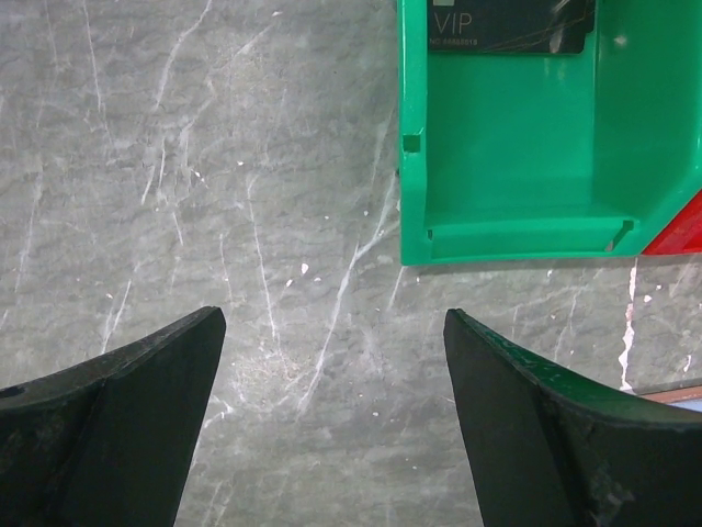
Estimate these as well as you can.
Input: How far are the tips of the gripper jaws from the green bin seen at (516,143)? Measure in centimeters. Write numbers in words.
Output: Fifteen centimetres
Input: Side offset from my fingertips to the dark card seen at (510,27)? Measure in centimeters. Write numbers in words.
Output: Eight centimetres to the right
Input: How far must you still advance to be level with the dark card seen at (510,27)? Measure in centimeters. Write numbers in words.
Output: Sixteen centimetres
